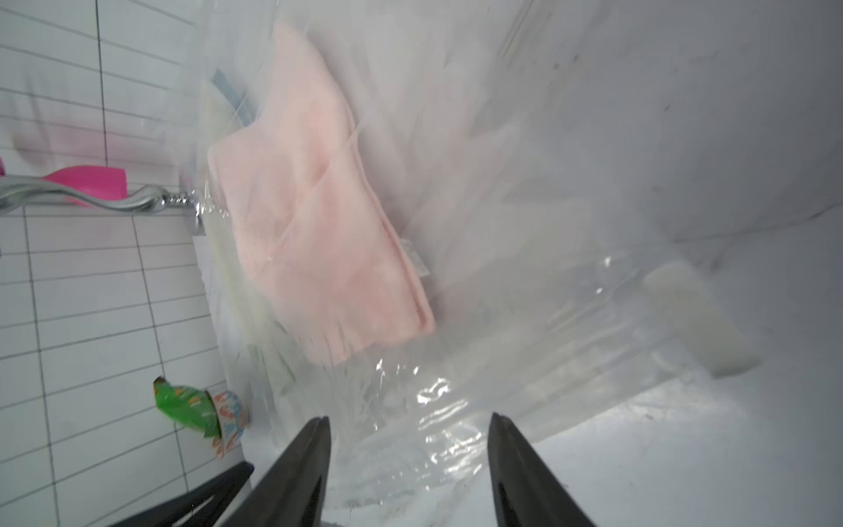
If a perception system reported the white slider clip at pixel 698,320's side relative to the gripper in the camera view with left and right swapped by a bug, which side would it report, right or left?
(A) left
(B) right
-> A
I want to add a text label beside the white slider clip at pixel 698,320 on its side away from the gripper. Should it go to the left or right of the white slider clip at pixel 698,320?
(A) left
(B) right
-> B
